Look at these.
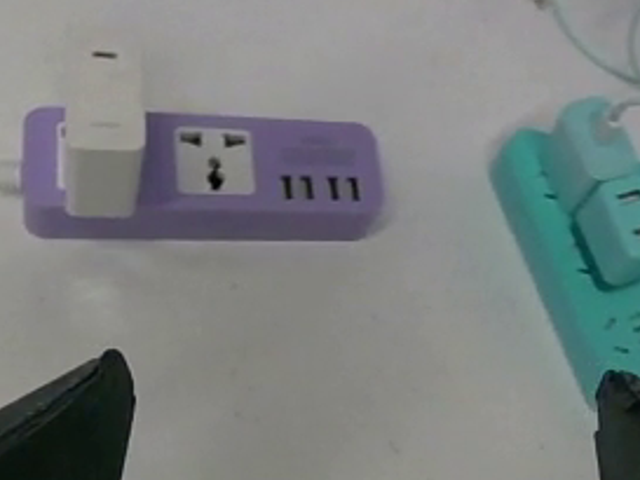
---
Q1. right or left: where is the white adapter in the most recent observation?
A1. left

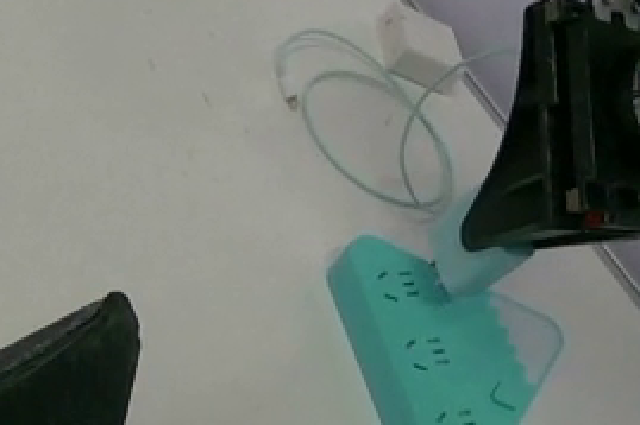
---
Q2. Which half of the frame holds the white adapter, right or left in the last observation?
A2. right

